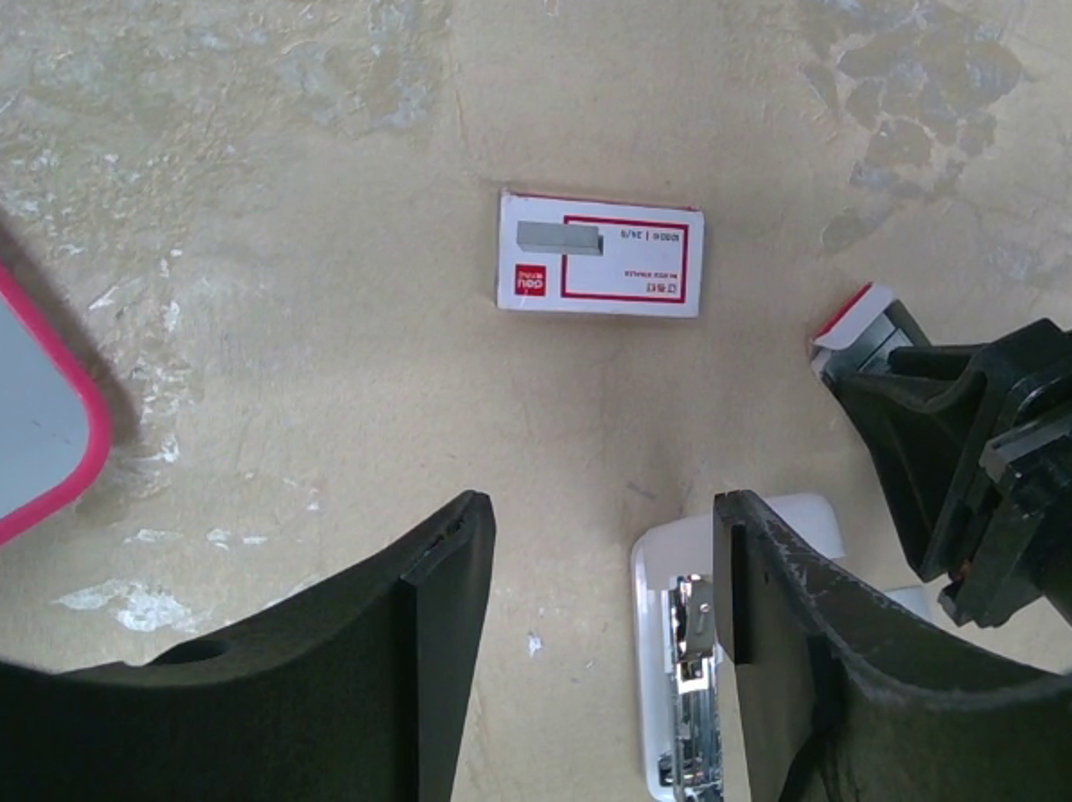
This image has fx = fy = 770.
Prompt: What's the overall length of the red-and-white box, in centimetres? Tell me briefly.
Response: I'd guess 6.7 cm.

Prompt: Is the breadth of the red-and-white box smaller than 6 cm?
Response: yes

Prompt: What is the depth value of the red-and-white box, in centimetres? Tell me briefly.
Response: Roughly 25.5 cm.

